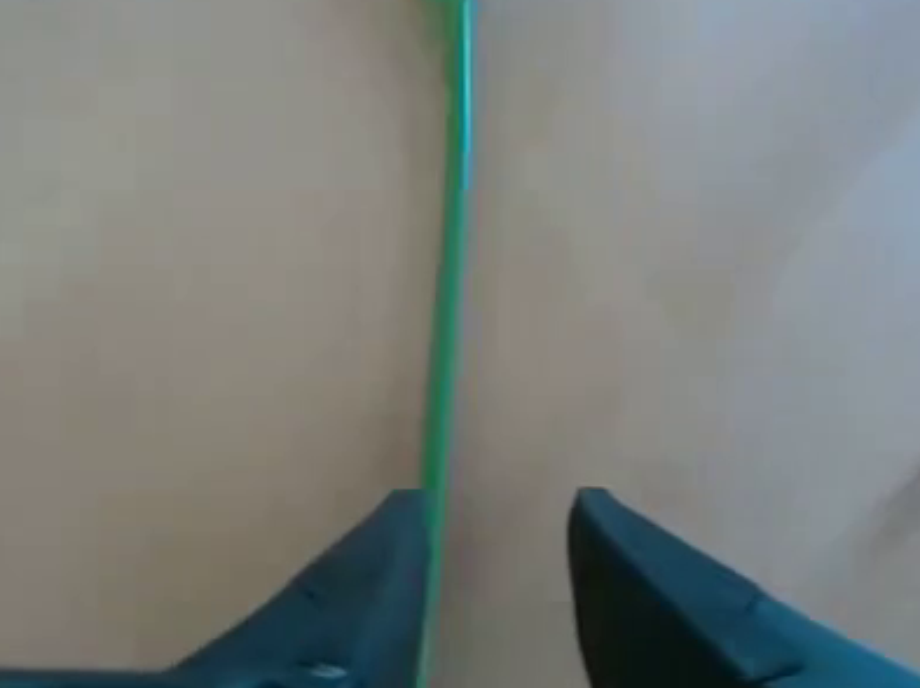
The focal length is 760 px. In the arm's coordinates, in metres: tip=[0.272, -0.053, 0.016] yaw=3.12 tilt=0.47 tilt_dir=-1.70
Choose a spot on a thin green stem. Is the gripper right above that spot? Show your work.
Thin green stem: at (448, 317)
Where the gripper would land: (455, 519)
Offset right in the image ≈ -0.001 m
Offset up in the image ≈ 0.035 m
Image right, in the arm's axes = (cos(yaw), sin(yaw)) = (cos(3.12), sin(3.12)) = (-1.000, 0.022)
Image up, in the arm's axes = (-sin(yaw), cos(yaw)) = (-0.022, -1.000)
Move = offset right × image right + offset up × image up = -0.001 × (-1.000, 0.022) + 0.035 × (-0.022, -1.000) = (0.000, -0.035) m
Target = tip + move = (0.272, -0.053) + (0.000, -0.035) = (0.272, -0.088) m
Length of the move = √(0.000² + (-0.035)²) = 0.035 m
Lined up (within 0.02 m)? 0.035 ≥ 0.02, so no
